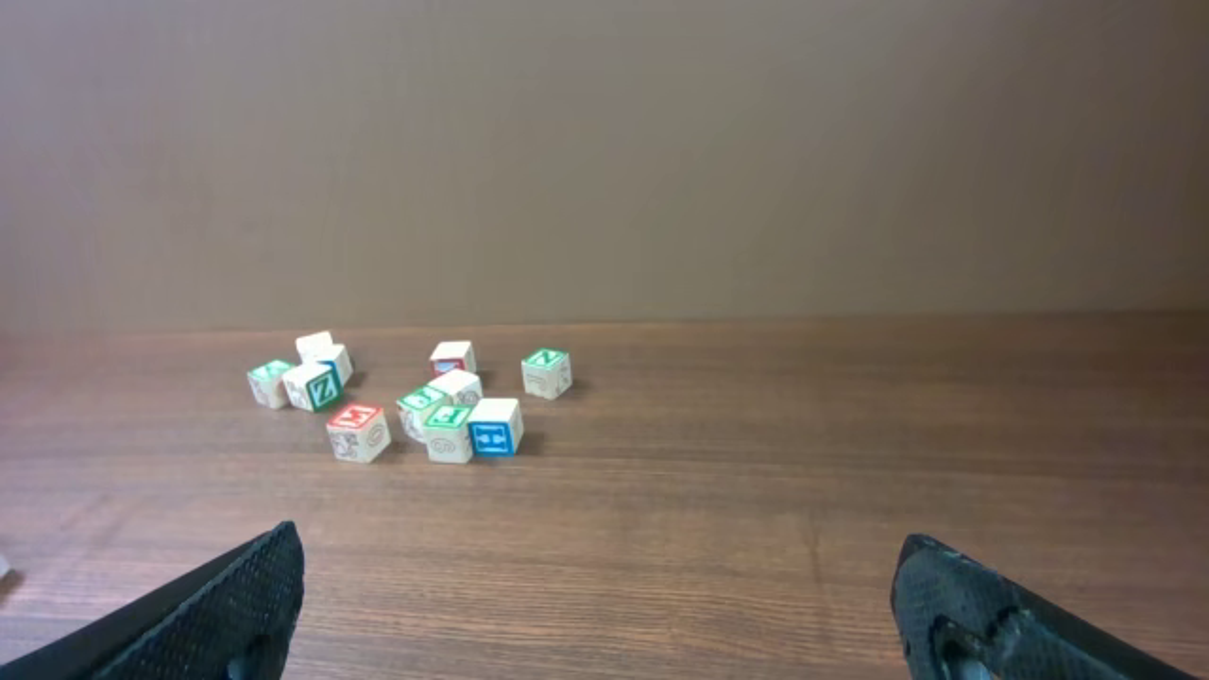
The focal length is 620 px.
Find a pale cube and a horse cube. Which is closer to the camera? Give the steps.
Pale cube: pixel (548, 365), depth ≈ 49.8 cm
Horse cube: pixel (359, 433), depth ≈ 43.5 cm
Comparison: 43.5 < 49.8
Answer: horse cube
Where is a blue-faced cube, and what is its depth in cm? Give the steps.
Position in the image: (497, 425)
Edges: (495, 399), (495, 456)
Size in the image = 456 - 399 = 57 px
Actual size ≈ 4.0 cm
Depth = focal length * actual size / size in the image = 620 * 4.0 / 57 = 43.5 cm
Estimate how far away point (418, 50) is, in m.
0.541
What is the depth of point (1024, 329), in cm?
55.4
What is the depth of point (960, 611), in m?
0.078
